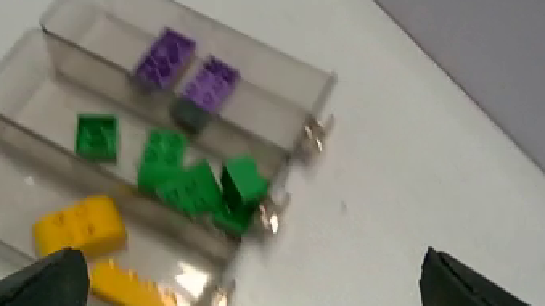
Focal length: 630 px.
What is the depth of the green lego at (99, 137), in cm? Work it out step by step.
Physical span ~ 3.3 cm
Edge pixels: (76, 137), (116, 137)
Span in pixels = 116 - 76 = 40 px
Distance = focal length * physical span / span in pixels = 630 * 3.3 / 40 = 52.0 cm
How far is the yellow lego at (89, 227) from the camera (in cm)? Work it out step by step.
Physical span ~ 6.1 cm
Edge pixels: (35, 246), (119, 217)
Span in pixels = sqrt((119 - 35)**2 + (246 - 217)**2) = 89 px
Distance = focal length * physical span / span in pixels = 630 * 6.1 / 89 = 43.2 cm
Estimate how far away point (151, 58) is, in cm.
53.3
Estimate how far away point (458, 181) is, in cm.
54.6
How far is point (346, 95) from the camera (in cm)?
56.7
